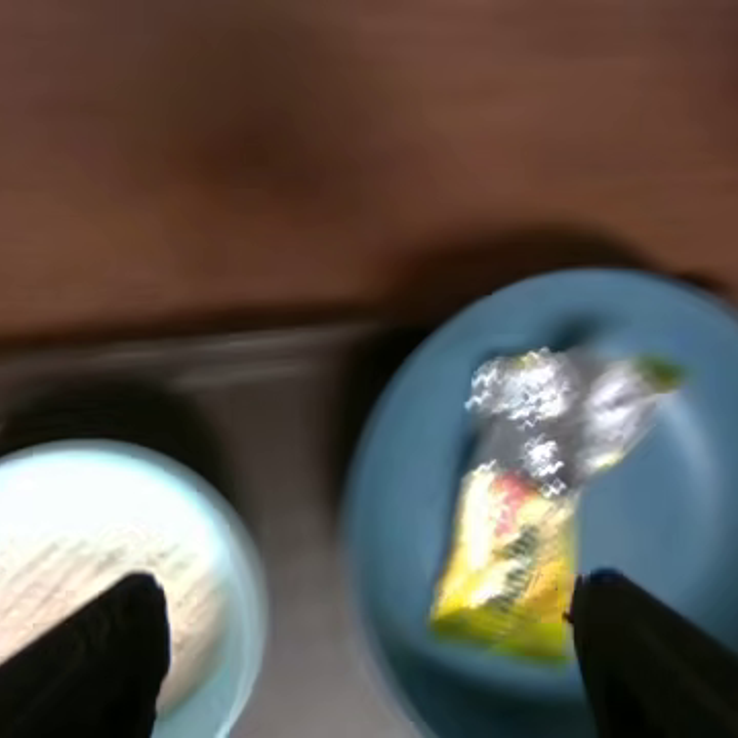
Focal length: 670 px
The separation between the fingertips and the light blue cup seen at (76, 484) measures 20 centimeters.
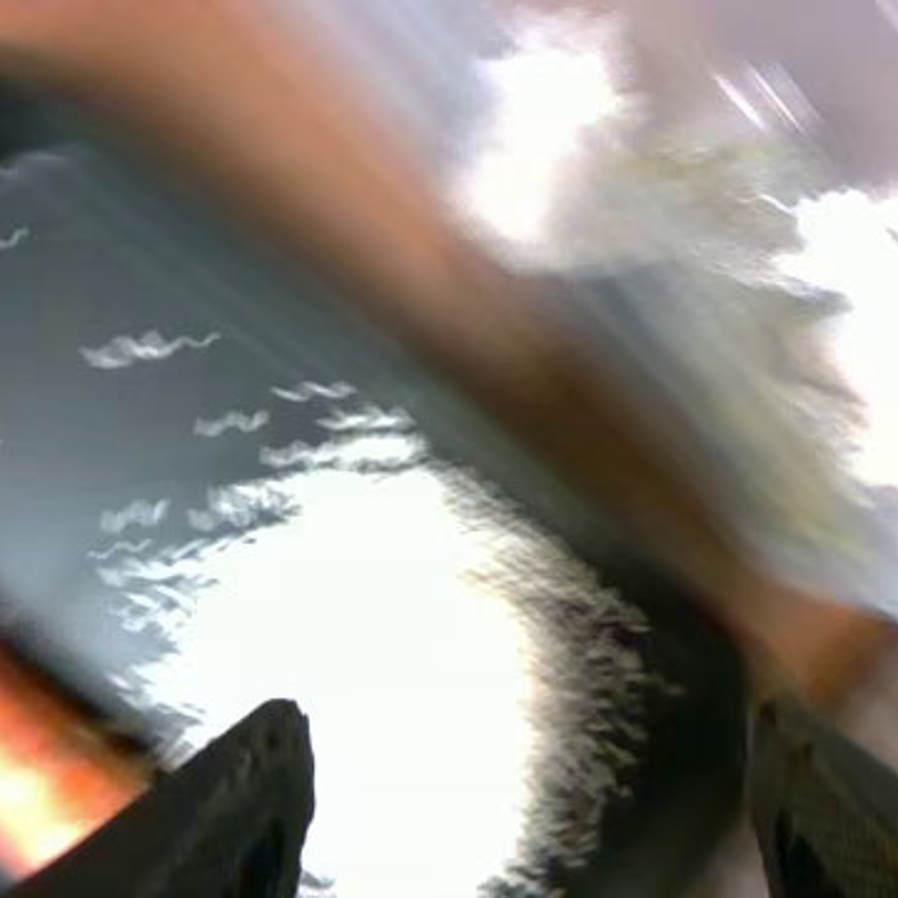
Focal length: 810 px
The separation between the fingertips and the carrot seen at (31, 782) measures 15 centimeters.
